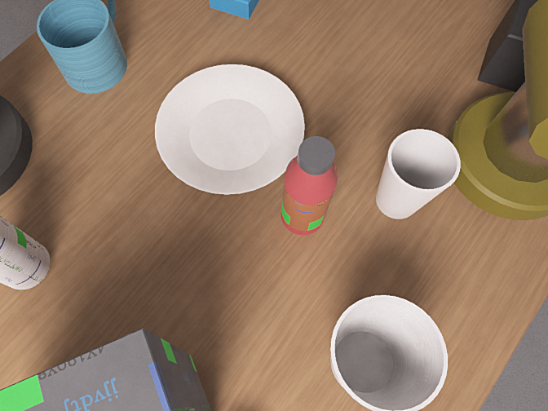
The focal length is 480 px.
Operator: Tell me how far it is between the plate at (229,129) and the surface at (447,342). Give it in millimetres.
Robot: 326 mm
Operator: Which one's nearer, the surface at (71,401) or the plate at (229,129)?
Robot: the surface at (71,401)
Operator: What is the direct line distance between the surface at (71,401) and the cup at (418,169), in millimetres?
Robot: 393 mm
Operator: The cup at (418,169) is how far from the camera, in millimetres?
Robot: 511 mm
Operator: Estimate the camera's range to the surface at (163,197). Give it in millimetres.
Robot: 533 mm
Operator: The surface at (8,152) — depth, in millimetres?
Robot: 511 mm
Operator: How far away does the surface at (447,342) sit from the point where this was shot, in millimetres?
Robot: 484 mm
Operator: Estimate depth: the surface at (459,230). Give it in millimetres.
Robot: 528 mm
